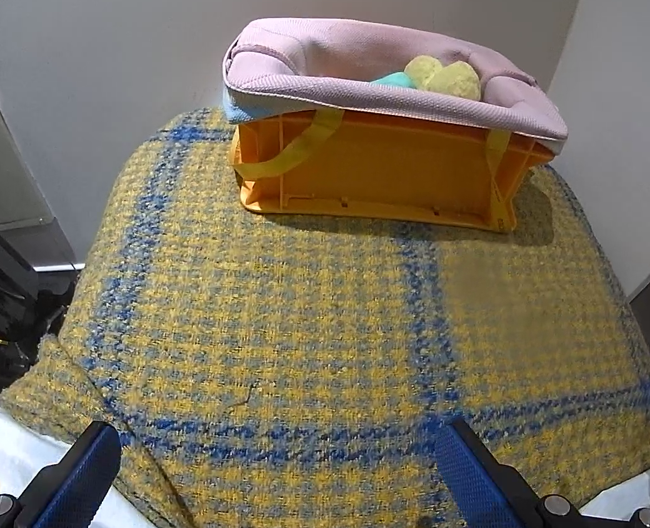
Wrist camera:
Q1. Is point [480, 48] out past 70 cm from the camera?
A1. No

